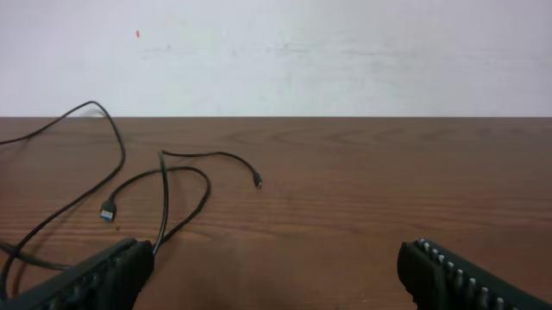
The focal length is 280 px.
Prompt: Tell me whether the plug at pixel 108,212 is left or right of the end effector.
[A] left [B] right
Response: [A] left

Prompt: What is the projected distance from the fingertips to the plug at pixel 108,212 along the approach direction?
[A] 289 millimeters [B] 420 millimeters [C] 199 millimeters
Response: [C] 199 millimeters

